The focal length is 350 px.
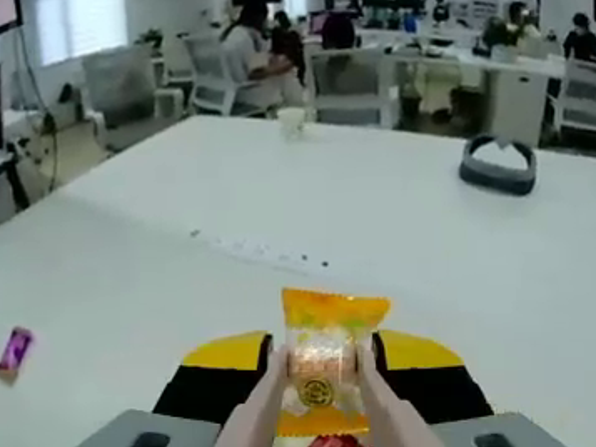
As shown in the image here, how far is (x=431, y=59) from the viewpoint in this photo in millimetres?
2272

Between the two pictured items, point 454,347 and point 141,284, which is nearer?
point 454,347

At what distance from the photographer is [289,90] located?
8.131 feet

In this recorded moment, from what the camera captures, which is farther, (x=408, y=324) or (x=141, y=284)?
(x=141, y=284)

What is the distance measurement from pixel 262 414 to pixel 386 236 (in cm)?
50.3

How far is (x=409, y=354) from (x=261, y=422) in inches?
1.78

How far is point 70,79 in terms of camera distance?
3.991 meters

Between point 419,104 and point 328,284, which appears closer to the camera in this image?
point 328,284

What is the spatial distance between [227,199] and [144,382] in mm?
406

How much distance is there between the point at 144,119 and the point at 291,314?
2.361 metres

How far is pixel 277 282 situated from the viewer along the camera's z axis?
1.579 feet

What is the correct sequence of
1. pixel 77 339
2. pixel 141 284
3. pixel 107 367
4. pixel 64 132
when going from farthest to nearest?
1. pixel 64 132
2. pixel 141 284
3. pixel 77 339
4. pixel 107 367

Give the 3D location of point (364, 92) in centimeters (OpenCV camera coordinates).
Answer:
(36.7, -72.0, 183.8)

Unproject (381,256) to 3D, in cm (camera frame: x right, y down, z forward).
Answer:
(12.2, 5.0, 51.2)

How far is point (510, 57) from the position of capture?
2.277 meters

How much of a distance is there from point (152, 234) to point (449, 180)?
58.8 cm

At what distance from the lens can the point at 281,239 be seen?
1.852 ft

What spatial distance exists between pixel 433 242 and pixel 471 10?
5.745 metres

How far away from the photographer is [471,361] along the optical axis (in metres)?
0.340

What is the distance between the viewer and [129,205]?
0.678 meters

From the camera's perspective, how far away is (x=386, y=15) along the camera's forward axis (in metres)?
4.840

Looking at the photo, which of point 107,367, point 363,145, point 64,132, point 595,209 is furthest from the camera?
point 64,132

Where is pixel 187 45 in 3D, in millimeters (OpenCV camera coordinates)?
(-781, -1189, 2130)
